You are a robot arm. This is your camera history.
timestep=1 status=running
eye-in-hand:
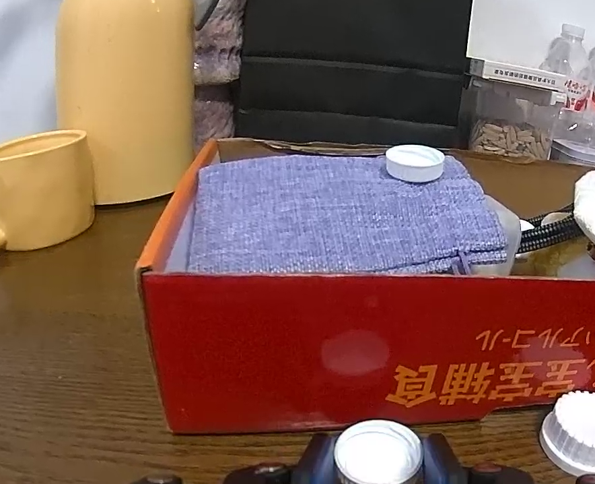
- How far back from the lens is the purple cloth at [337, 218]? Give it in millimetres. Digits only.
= 227
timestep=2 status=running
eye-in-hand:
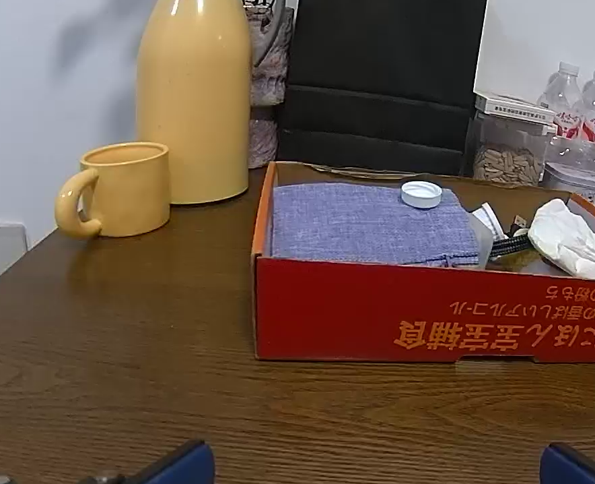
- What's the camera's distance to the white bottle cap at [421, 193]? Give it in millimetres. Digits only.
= 363
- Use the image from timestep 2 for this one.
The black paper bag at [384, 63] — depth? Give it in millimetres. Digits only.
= 649
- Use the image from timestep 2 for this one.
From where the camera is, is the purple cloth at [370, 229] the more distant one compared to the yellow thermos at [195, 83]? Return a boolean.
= false
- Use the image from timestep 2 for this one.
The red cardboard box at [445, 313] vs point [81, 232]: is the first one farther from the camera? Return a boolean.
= false
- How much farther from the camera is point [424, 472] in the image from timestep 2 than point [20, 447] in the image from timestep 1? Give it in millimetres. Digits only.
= 50
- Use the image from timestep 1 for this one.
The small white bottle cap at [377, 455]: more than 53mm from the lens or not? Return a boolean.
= true
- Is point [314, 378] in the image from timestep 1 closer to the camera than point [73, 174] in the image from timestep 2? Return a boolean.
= true
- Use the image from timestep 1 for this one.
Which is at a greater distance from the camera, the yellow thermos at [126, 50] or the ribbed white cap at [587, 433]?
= yellow thermos
